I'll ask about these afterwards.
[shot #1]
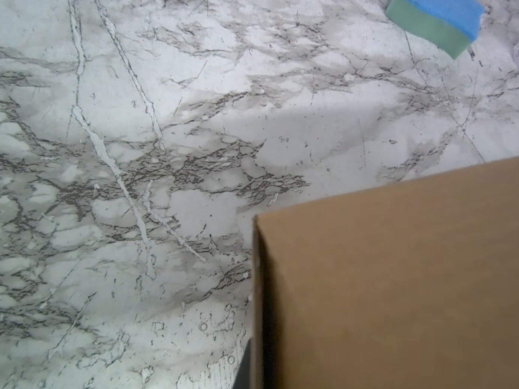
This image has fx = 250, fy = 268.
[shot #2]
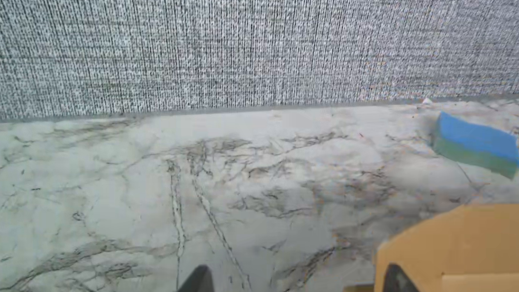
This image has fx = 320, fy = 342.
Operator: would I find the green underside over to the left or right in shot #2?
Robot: right
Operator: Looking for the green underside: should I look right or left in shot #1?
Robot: right
